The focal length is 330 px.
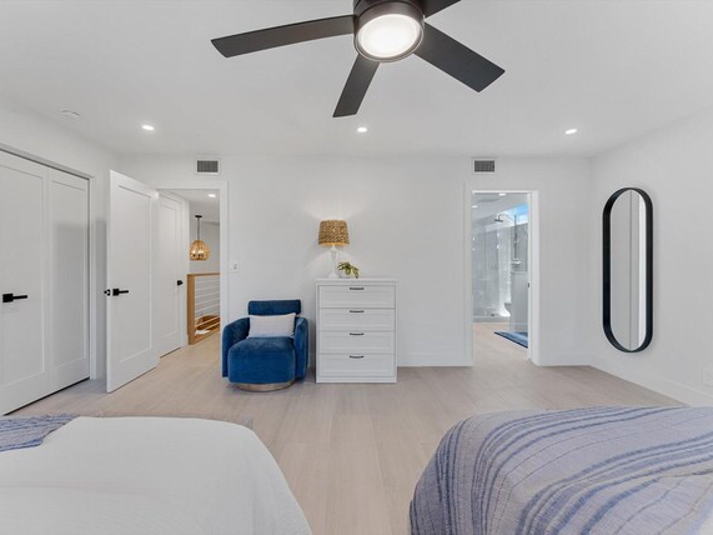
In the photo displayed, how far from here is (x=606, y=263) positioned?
3681 mm

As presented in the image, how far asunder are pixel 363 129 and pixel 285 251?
1569 mm

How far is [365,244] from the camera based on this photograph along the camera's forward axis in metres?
3.78

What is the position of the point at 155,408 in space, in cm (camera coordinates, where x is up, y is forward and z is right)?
(-113, 257, -162)

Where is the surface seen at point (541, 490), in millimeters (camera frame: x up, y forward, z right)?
(-494, 741, 407)

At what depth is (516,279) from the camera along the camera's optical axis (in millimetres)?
5991

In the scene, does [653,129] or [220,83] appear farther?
[653,129]

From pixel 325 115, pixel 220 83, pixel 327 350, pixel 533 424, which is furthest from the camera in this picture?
pixel 327 350

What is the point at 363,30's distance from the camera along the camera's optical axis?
4.15 feet

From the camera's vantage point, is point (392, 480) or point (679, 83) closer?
point (392, 480)

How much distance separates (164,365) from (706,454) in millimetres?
4262

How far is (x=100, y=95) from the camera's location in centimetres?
236

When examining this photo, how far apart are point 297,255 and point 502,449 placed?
3074 mm

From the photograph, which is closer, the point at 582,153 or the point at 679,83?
the point at 679,83

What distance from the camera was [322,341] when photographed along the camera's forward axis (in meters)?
3.25

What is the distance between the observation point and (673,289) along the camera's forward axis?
3030 millimetres

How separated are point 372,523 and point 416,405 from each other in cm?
130

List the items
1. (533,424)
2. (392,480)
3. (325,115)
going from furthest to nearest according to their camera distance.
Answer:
(325,115)
(392,480)
(533,424)

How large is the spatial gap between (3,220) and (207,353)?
8.15 feet

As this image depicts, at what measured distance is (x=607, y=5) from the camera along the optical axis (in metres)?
1.63

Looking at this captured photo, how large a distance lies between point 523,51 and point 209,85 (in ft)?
6.73

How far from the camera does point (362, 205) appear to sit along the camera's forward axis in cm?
378

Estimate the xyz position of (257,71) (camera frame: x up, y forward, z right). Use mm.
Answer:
(1282, 2123, -653)
